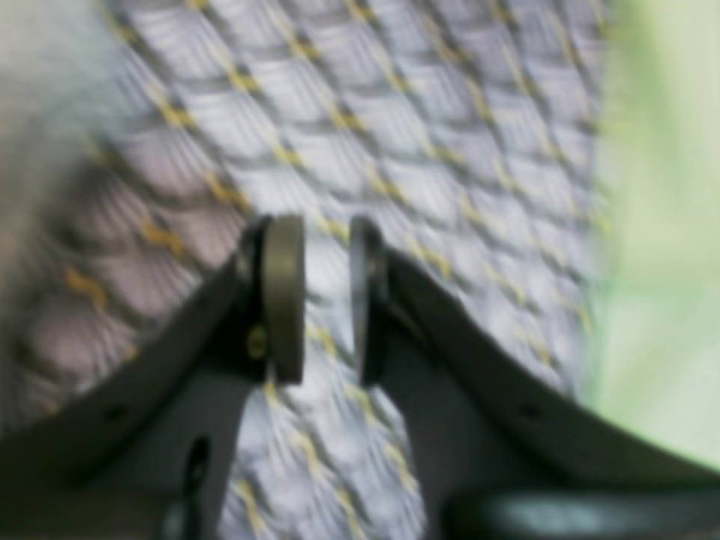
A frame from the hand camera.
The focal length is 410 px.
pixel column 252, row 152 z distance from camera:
0.135 m
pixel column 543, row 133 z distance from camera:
0.180 m
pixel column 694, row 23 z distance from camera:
0.229 m
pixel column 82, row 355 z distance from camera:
0.116 m
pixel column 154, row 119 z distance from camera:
0.122 m
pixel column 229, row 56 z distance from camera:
0.131 m
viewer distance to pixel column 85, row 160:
0.115 m
